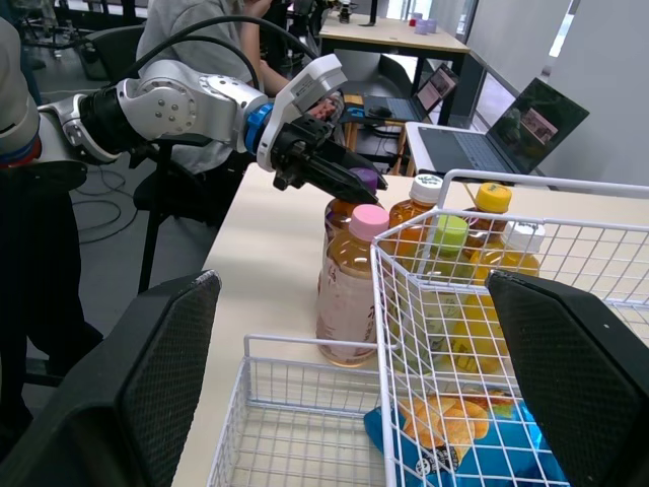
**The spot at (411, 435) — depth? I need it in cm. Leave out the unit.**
23.8

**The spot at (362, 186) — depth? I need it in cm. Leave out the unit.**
34.8

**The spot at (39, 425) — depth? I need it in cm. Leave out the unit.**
5.2

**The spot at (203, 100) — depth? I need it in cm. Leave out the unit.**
36.1

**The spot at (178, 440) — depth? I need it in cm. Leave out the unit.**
7.5

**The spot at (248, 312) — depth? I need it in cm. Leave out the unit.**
40.1

